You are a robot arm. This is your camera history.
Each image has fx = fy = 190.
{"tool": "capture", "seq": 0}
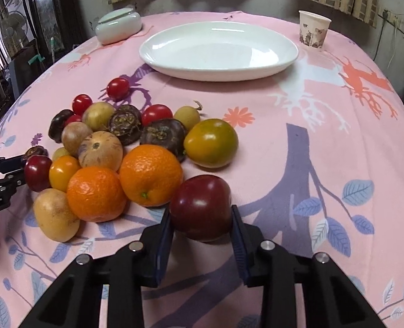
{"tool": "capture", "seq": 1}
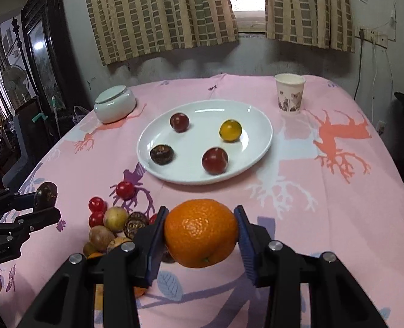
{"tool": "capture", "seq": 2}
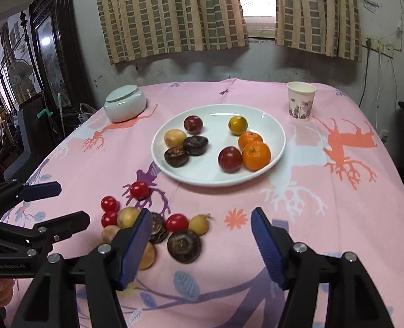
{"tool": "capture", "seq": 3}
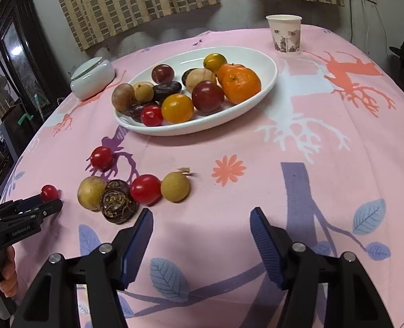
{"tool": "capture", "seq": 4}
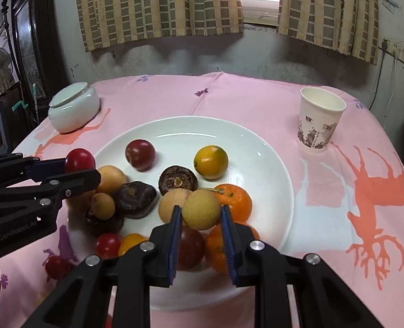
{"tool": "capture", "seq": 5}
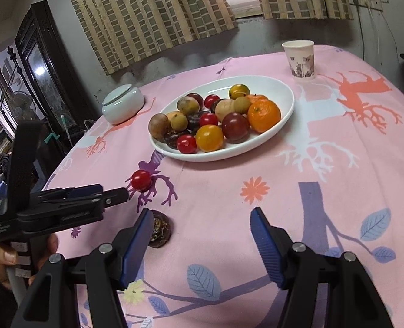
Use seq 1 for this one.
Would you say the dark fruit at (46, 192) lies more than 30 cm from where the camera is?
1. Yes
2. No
2
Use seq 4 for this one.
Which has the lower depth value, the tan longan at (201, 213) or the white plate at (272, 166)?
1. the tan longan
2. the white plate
1
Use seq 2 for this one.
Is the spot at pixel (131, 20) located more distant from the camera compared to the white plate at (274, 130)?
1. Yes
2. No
1
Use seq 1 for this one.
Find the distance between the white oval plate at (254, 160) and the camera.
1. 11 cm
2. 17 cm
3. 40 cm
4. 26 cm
4
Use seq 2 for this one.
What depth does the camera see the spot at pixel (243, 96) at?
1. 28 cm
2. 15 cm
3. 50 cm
3
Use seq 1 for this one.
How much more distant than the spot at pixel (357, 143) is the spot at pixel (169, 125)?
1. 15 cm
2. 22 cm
1
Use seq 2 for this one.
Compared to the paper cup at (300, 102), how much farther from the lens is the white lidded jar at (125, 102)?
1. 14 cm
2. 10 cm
1
